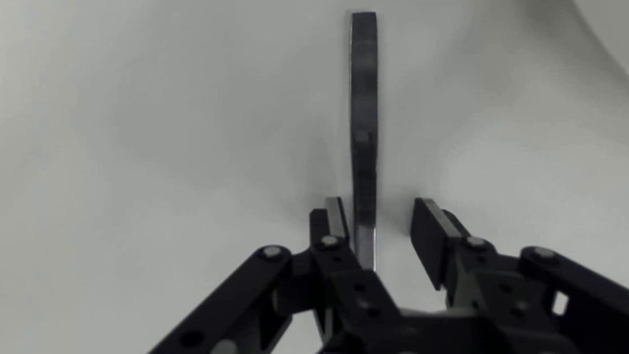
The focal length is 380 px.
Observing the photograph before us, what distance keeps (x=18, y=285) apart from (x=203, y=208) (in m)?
0.097

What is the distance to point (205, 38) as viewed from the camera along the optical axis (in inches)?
5.96

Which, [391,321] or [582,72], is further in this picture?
[582,72]

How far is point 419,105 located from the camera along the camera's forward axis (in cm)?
15.9

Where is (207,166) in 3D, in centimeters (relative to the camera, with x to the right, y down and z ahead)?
(-4.6, -0.5, 16.3)

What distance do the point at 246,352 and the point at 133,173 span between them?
0.333ft

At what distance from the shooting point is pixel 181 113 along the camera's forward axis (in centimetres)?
15.8

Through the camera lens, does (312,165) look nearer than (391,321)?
No

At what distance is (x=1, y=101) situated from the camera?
15.5 centimetres

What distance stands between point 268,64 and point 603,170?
148mm

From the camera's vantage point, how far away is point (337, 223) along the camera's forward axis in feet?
0.469

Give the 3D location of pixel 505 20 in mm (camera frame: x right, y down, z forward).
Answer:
(75, -61, 152)

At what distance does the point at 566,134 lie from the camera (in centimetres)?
16.2

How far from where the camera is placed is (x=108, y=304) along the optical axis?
0.177 metres

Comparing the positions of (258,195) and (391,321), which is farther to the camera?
(258,195)

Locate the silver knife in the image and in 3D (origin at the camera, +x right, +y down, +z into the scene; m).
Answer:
(365,87), at (0.021, -0.036, 0.156)

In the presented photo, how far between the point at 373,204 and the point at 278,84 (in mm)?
65

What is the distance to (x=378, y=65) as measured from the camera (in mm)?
155
